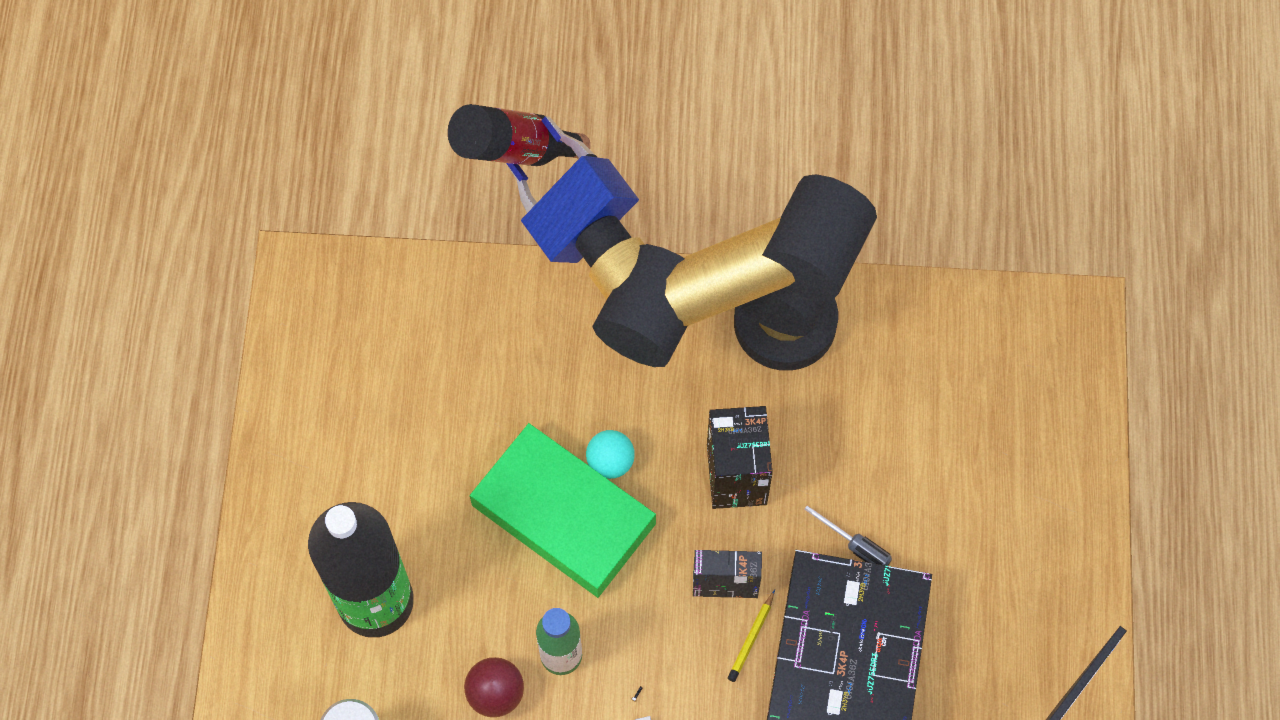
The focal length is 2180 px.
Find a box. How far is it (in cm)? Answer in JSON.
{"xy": [727, 573], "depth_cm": 241.9}
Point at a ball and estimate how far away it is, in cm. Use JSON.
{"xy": [494, 687], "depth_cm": 240.1}
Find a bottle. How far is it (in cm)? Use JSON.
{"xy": [559, 642], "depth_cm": 236.1}
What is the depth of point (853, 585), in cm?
244.9
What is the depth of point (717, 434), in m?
2.449
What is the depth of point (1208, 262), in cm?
338.5
